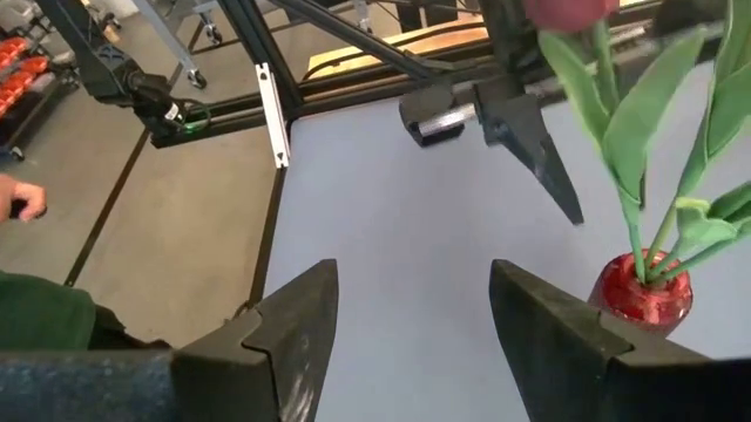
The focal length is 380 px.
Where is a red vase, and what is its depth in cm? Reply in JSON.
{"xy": [653, 306], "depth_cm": 23.1}
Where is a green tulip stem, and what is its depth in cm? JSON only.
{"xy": [603, 42], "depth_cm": 19.5}
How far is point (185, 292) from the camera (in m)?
1.60
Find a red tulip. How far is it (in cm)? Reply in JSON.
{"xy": [554, 19], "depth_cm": 19.4}
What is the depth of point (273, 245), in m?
0.49
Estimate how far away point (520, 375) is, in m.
0.09
